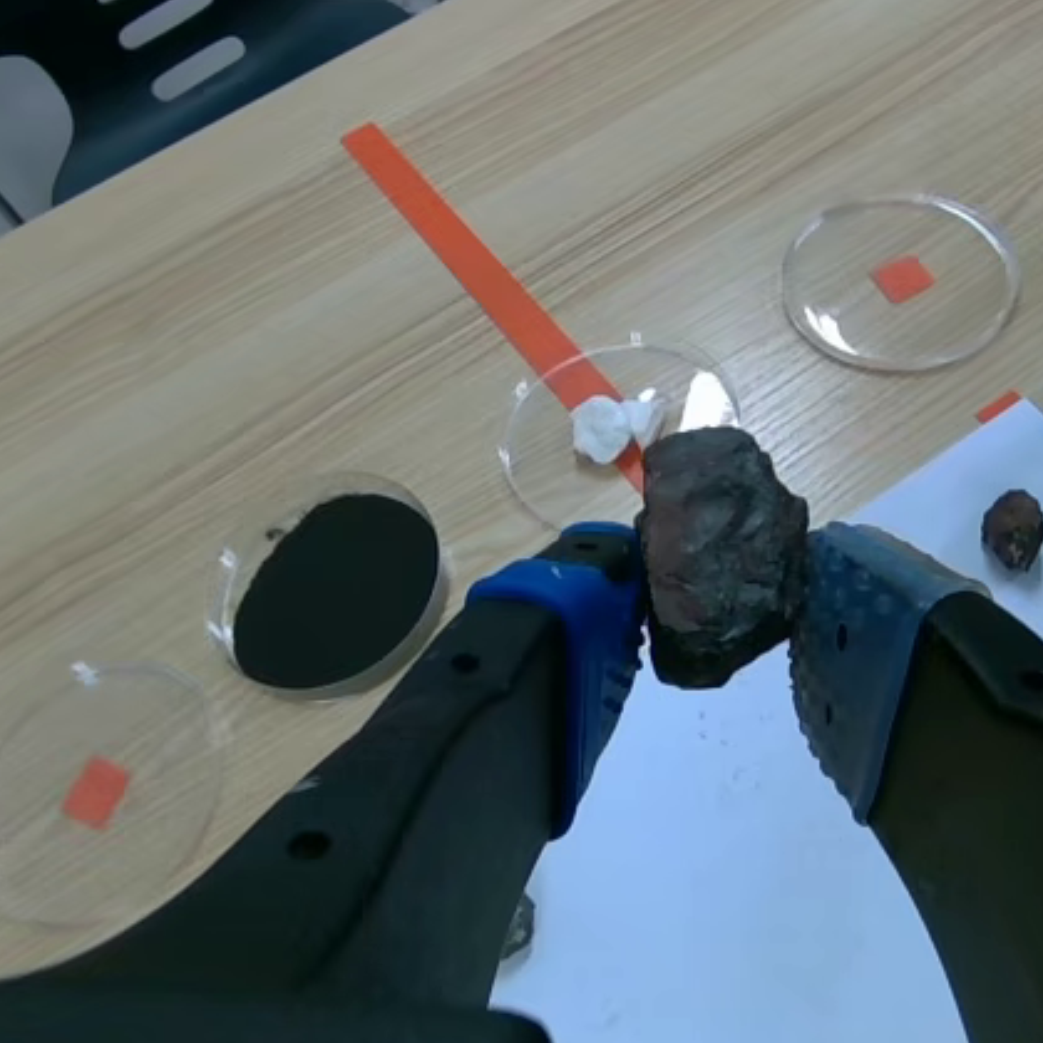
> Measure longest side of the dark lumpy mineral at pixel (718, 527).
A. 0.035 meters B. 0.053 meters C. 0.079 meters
A
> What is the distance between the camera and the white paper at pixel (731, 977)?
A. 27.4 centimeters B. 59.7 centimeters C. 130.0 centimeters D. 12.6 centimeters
A
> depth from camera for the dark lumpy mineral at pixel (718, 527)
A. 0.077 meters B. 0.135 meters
B
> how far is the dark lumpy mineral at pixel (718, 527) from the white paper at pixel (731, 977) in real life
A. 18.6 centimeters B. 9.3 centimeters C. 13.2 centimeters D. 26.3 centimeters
A
